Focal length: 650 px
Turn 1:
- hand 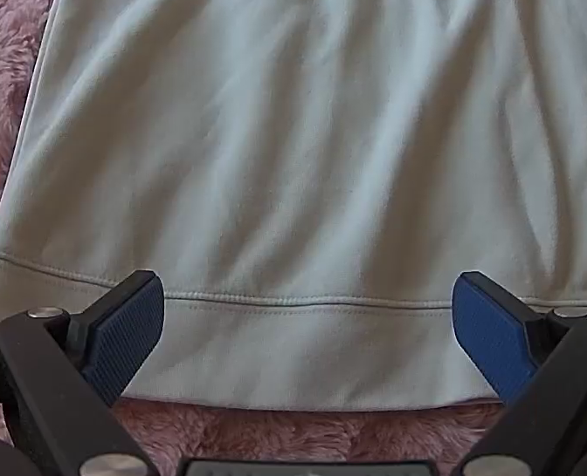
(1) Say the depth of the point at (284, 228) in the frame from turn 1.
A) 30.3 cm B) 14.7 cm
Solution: A
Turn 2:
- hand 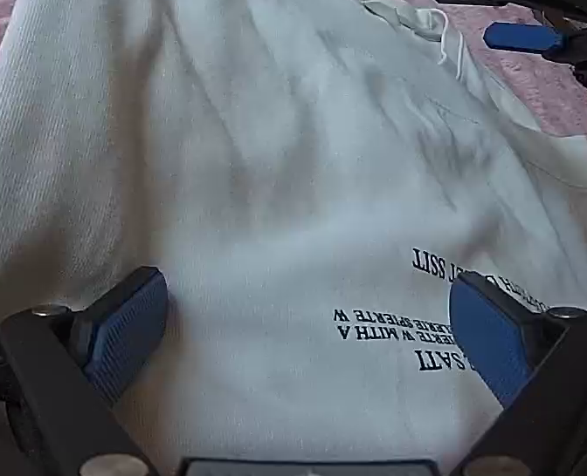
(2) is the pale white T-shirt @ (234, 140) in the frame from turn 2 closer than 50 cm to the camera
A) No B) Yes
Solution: B
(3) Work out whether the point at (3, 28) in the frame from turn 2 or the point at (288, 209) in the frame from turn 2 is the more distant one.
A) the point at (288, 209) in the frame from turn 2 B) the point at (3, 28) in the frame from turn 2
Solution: A
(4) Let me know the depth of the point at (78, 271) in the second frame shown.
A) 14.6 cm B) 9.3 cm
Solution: A
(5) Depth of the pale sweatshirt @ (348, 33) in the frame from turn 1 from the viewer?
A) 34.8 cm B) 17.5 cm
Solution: A
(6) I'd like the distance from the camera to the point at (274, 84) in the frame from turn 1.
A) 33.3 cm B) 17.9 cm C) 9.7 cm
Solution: A
